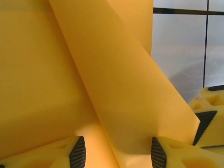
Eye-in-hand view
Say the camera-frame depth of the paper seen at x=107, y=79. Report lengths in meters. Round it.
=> 0.08
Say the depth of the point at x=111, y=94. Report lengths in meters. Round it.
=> 0.09
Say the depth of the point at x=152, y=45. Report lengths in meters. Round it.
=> 0.13
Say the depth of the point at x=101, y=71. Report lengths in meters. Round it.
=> 0.08
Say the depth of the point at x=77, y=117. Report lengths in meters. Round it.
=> 0.09
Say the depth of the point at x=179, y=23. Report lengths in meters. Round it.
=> 0.15
